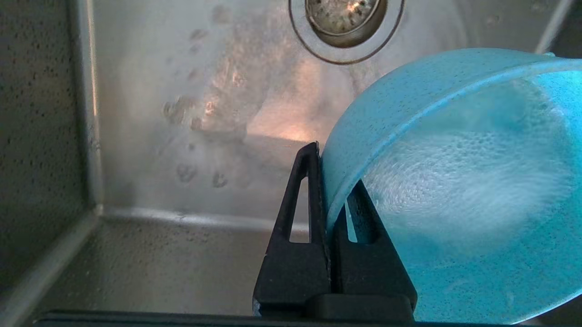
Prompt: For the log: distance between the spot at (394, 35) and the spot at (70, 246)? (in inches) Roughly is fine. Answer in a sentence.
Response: The spot at (70, 246) lies at a distance from the spot at (394, 35) of about 15 inches.

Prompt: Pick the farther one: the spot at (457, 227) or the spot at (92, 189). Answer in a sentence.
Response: In this photo, of the spot at (457, 227) and the spot at (92, 189), the more distant one is the spot at (92, 189).

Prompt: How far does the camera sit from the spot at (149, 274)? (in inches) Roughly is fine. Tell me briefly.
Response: The spot at (149, 274) sits 11 inches from the camera.

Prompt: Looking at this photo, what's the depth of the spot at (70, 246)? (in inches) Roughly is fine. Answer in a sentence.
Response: The spot at (70, 246) lies at roughly 11 inches from the camera.

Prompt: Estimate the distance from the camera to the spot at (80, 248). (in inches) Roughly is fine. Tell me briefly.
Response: The spot at (80, 248) is at a depth of 11 inches.

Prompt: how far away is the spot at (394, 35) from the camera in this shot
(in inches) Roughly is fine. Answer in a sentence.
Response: The spot at (394, 35) appears at a camera distance of 13 inches.

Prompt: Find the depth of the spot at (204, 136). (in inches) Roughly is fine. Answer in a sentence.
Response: The spot at (204, 136) has a depth from the camera of 13 inches.

